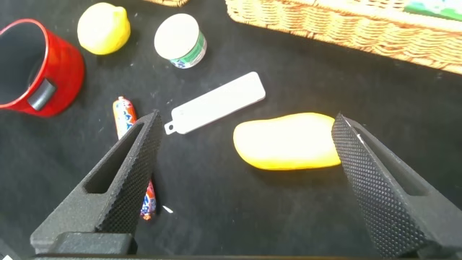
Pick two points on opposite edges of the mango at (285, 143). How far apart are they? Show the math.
Physical size ≈ 5.5 cm
Edge pixels: (282, 116), (289, 169)
Size in pixels = √((289 - 282)² + (169 - 116)²) = 53 px
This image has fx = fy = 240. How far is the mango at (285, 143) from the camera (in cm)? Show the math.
Depth = focal length · physical size / size in pixels = 240 · 5.5 / 53 = 24.9 cm
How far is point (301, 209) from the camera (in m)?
0.259
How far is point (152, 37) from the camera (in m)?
0.374
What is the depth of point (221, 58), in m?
0.328
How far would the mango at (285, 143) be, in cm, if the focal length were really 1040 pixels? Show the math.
Depth = focal length · physical size / size in pixels = 1040 · 5.5 / 53 = 107.9 cm
